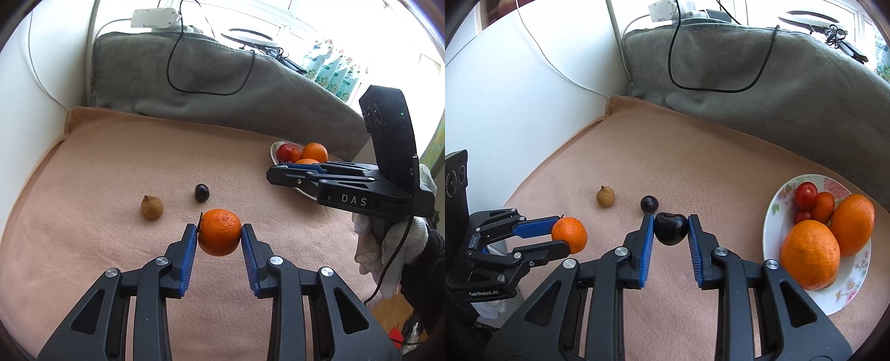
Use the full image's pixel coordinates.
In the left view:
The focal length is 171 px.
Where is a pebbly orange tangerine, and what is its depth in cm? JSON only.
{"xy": [219, 232], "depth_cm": 11.1}
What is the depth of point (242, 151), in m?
0.340
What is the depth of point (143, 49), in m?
0.227
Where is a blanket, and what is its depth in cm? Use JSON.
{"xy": [111, 166], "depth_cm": 22.3}
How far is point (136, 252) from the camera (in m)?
0.155
